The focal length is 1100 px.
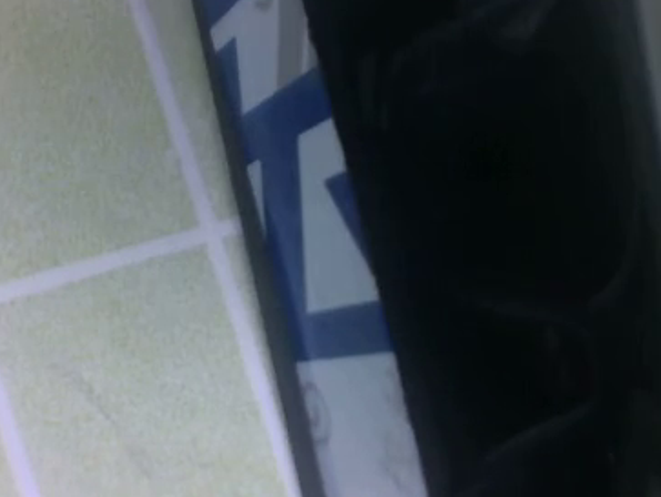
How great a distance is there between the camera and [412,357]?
0.150m

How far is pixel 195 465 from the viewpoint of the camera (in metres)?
0.180

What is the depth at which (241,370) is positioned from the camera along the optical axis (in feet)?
0.610

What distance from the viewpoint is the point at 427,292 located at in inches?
5.97

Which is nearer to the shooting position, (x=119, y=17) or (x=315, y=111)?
(x=315, y=111)

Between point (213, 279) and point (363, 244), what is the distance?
0.144 feet

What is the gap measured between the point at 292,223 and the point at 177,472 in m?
0.046

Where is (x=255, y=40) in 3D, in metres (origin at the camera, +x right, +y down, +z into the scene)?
(-0.011, -0.031, 0.168)

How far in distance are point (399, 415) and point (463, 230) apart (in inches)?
1.07

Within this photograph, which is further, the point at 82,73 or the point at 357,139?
the point at 82,73

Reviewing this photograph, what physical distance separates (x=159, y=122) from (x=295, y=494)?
0.067 metres

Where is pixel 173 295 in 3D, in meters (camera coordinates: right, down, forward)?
(-0.026, 0.008, 0.183)

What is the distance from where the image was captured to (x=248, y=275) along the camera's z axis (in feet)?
0.611

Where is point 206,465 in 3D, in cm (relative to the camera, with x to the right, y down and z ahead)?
(-2.0, 3.6, 18.1)

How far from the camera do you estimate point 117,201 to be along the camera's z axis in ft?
0.598

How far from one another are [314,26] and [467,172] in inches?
1.15

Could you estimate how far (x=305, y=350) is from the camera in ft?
0.573

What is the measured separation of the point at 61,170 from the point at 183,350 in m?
0.036

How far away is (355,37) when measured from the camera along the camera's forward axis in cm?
15.3

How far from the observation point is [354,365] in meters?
0.161

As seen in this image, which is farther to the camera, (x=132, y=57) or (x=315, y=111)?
(x=132, y=57)
